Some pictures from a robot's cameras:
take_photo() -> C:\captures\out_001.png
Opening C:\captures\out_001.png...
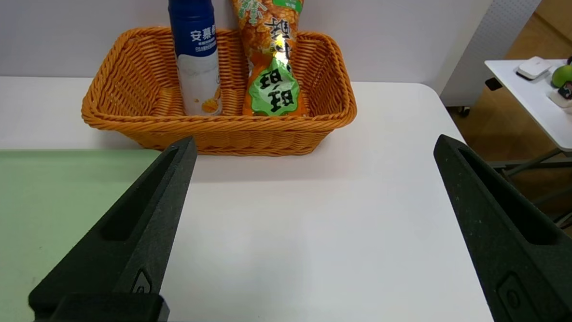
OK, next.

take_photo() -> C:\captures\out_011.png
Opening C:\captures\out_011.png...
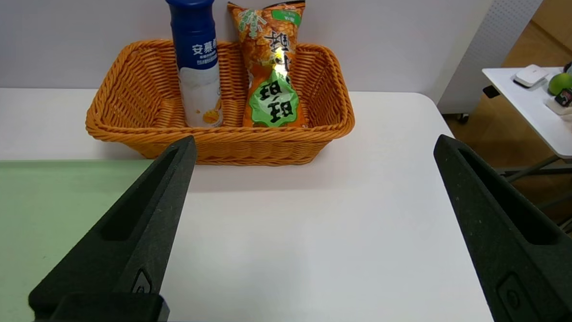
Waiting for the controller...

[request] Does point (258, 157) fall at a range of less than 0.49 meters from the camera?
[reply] yep
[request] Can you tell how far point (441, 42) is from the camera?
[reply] 0.481 meters
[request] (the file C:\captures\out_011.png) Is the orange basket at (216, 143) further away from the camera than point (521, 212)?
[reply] yep
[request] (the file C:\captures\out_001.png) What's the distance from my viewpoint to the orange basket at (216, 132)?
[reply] 0.346 meters
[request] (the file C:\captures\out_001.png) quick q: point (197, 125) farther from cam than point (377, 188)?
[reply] nope
